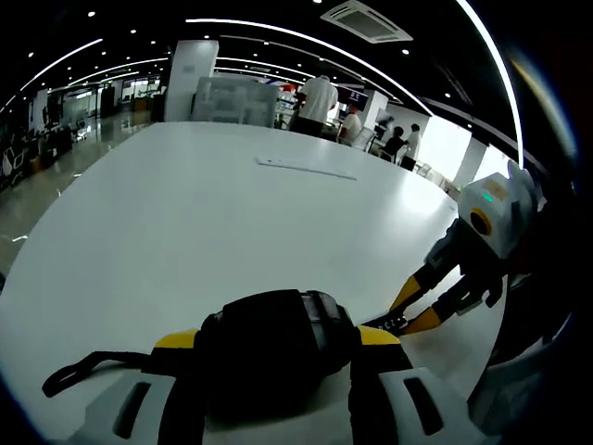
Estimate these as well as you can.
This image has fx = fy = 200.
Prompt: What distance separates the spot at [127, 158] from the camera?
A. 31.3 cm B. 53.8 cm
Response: A

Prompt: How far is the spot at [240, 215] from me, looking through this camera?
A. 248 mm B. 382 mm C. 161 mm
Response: A

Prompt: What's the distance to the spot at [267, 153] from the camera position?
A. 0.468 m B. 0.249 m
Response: A

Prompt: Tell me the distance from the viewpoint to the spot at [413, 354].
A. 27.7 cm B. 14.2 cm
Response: B

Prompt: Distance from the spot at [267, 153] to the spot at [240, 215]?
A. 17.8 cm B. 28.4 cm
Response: B

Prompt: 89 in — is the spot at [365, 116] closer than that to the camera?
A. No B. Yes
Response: A

